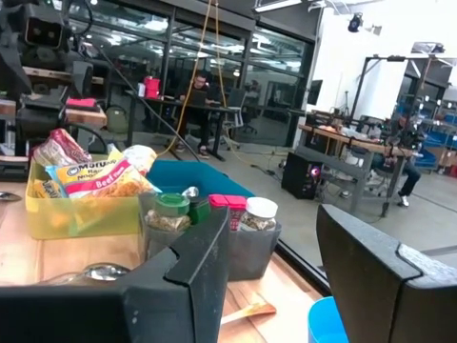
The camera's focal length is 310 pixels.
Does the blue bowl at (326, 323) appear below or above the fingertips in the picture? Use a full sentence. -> The blue bowl at (326, 323) appears below the fingertips in the picture.
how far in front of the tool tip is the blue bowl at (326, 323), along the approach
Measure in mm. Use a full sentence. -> Projected onto the approach axis, the distance from the fingertips to the blue bowl at (326, 323) comes to 167 millimeters.
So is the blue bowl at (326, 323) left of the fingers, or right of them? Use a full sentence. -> To grasp the blue bowl at (326, 323), the jaws have to slide right.
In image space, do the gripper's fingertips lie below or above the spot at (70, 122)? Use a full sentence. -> The gripper's fingertips appear below the spot at (70, 122) in the picture.
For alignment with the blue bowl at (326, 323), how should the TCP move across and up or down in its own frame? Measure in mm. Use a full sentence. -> The in-plane displacement from the gripper axis to the blue bowl at (326, 323) amounts to 74 millimeters to the right and 229 millimeters down.
